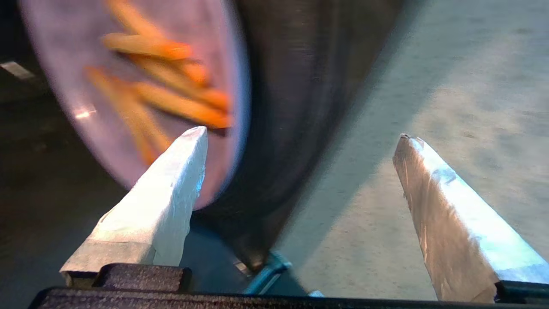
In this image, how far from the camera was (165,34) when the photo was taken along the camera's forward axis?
15.0 cm

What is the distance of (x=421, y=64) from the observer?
149mm

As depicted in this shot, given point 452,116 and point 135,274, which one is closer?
point 135,274

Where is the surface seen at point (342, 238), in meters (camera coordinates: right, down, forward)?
(0.054, 0.068, 0.226)

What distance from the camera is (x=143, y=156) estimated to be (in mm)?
206

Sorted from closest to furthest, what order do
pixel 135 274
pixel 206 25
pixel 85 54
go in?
pixel 135 274, pixel 206 25, pixel 85 54

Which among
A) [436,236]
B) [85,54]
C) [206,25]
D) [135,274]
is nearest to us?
[135,274]

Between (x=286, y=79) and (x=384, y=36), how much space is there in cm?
4.8

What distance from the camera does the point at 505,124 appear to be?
13.8 cm

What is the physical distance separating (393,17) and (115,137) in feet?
0.653

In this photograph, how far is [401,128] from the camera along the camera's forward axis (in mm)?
167

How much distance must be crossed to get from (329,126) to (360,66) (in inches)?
1.23

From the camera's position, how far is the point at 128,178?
0.208m

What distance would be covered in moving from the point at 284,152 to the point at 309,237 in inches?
4.69

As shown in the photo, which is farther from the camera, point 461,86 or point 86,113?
point 86,113

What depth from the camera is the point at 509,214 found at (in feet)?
0.502

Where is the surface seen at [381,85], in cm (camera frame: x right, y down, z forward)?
(6.3, -4.2, 16.3)

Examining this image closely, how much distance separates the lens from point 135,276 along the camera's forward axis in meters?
0.061

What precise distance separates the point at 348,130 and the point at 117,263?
0.509 feet

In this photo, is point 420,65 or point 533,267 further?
point 420,65

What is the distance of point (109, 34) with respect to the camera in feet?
0.564

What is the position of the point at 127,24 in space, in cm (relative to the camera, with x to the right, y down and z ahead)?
(-8.7, -7.8, 16.0)
